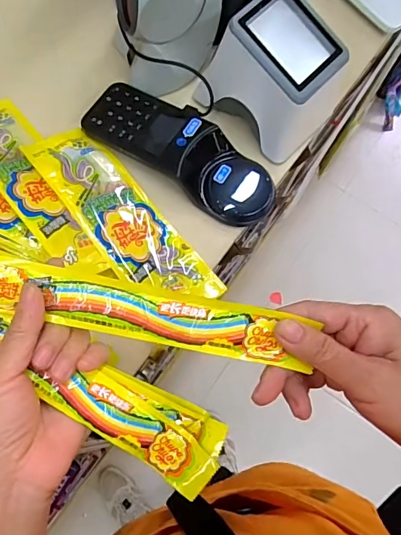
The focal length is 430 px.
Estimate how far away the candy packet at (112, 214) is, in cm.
44.8
